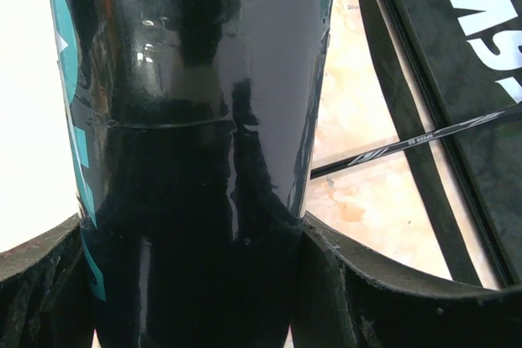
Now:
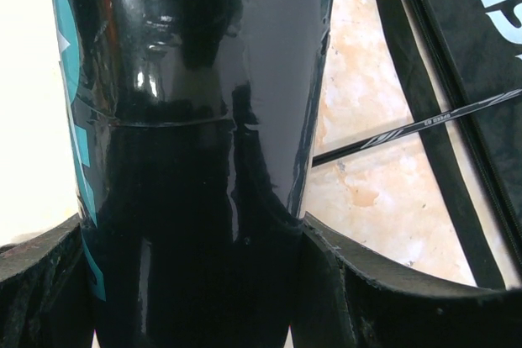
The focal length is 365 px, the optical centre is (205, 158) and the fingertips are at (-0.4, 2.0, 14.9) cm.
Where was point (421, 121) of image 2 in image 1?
[406, 140]
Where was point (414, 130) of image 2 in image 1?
[399, 149]
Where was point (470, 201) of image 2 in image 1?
[453, 218]
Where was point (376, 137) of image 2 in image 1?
[363, 154]
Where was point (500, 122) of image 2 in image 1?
[481, 143]
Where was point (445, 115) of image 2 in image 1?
[428, 135]
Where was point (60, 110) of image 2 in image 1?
[60, 116]
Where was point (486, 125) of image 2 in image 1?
[468, 146]
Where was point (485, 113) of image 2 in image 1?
[467, 135]
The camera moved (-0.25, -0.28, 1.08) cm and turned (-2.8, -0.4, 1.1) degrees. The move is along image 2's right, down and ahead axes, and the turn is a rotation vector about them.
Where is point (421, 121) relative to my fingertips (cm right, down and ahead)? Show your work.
Same point in image 1: (406, 140)
Lens distortion: small, but the point shifts too little to triangulate reliably
Estimated depth ≈ 24.8 cm
Right of the camera ≈ 14.9 cm
Down from the camera ≈ -2.5 cm
Offset = (right, down, depth) - fingertips = (14.9, -2.5, 24.8) - (-0.4, 2.0, 14.9) = (15.3, -4.5, 9.9) cm
Between the fingers? no
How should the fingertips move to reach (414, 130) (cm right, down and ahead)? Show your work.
Same point in image 1: (399, 149)
Lens distortion: small
Corrected for the turn = (399, 149) rotated by (2.8, 0.4, -1.1) degrees = (402, 127)
Disparity in x = 402 - 414 = -12 px
Pixels from centre = 402 - 205 = 197 px
Depth = (focal length × move right - pixels from centre × move ahead) / disparity = (365 × (-0.25) - 197 × 1.08) / (-12) = (-91.25 - 212.76) / (-12) = -304.01 / (-12) = 25.3 cm
Right of the camera ≈ 14.7 cm
Down from the camera ≈ -1.9 cm
Offset = (right, down, depth) - fingertips = (14.7, -1.9, 25.3) - (-0.4, 2.0, 14.9) = (15.1, -3.9, 10.4) cm
Between the fingers? no
